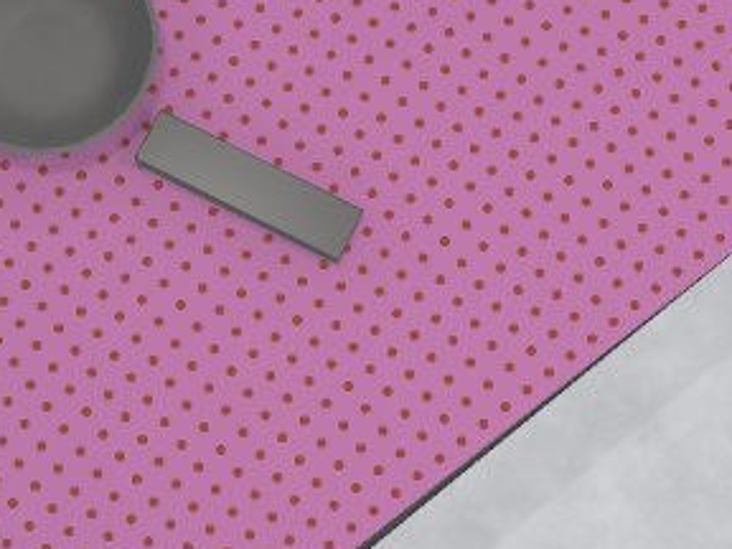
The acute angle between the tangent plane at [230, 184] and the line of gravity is 90°.
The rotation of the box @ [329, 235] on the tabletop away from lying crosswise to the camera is 26°.
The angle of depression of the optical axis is 82°.
